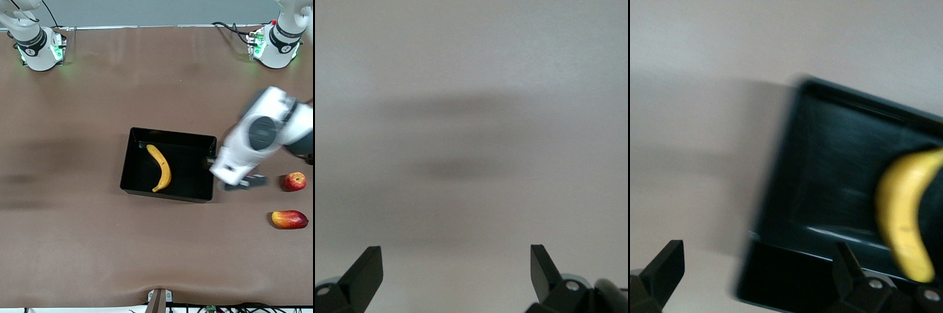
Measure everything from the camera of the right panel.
How far is the banana at column 906, row 221 from the end effector fingertips? Round it.
=> 23 centimetres
